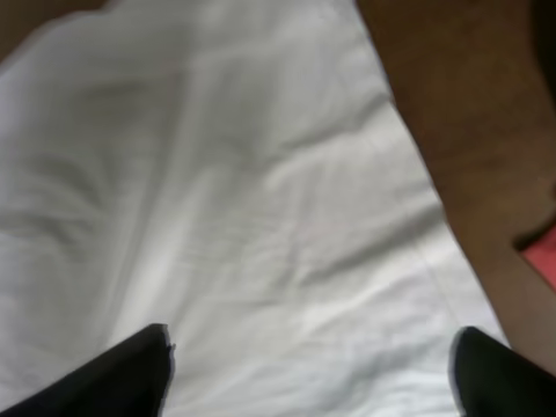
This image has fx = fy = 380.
### Where along the depth axis is pixel [250, 269], counting from the camera?
32 cm

### Find the distance between pixel [253, 301] and the camera.
32 cm

### Given pixel [414, 254] and pixel [94, 400], return the one farther from the camera.
Pixel [414, 254]

